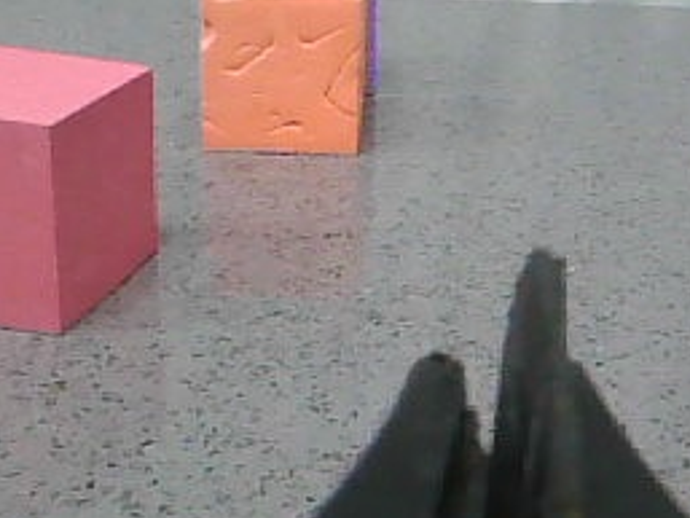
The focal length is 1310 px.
### What is the distance between the camera and the spot at x=565, y=148? Reply in plain English.
Its depth is about 20.6 inches.

### Tell me the distance between the spot at x=253, y=100 and the spot at x=191, y=293. Reply in plain English.
approx 5.1 inches

### As seen in the photo, which lies farther from the camera: the spot at x=253, y=100 or the spot at x=55, y=505? Reply in plain English.
My answer is the spot at x=253, y=100.

### Checking: how far is the spot at x=146, y=4 from the spot at x=465, y=304? Reply in plain English.
They're about 16.3 inches apart.

### Find the real distance, not the image one, between the spot at x=55, y=505 and the spot at x=624, y=374. Reply in plain English.
Roughly 5.8 inches in a straight line.

